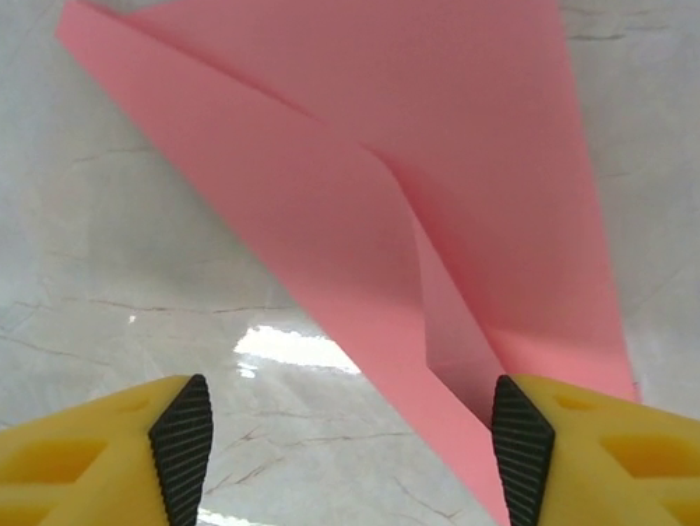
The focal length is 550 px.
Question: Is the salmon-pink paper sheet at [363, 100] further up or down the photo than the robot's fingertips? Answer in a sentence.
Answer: The salmon-pink paper sheet at [363, 100] is further up in the photo.

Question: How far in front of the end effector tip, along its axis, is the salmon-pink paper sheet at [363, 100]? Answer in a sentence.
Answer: The forward offset of the salmon-pink paper sheet at [363, 100] from the gripper's fingertips along the gripper's axis is 0.033 m.

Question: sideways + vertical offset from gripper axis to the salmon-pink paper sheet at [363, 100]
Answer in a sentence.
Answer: It's 0.003 m to the right and 0.043 m up in the gripper's frame.

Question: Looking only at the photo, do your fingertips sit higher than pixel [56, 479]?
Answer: Yes.

